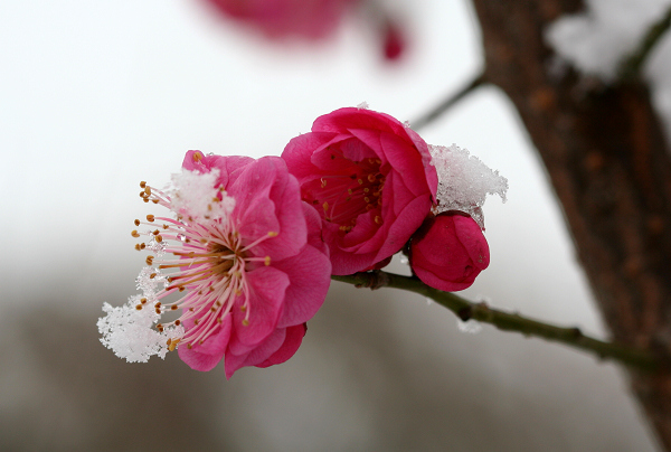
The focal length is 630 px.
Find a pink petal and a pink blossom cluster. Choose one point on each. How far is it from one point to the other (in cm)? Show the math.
Pink petal: at (270, 208), depth ≈ 6.8 cm
Pink blossom cluster: at (286, 242), depth ≈ 6.9 cm
Gap across the image ≈ 0.4 cm
Depth gap = 6.9 − 6.8 = 0.1 cm
Distance = √(gap across the image² + depth gap²) = √(0.4² + 0.1²) = 0.4 cm
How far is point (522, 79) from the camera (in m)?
0.100
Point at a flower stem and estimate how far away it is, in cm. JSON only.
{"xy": [512, 321], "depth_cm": 8.1}
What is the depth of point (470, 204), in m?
0.077
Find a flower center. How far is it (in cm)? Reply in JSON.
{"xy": [195, 270], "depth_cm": 7.9}
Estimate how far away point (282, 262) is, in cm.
7.2
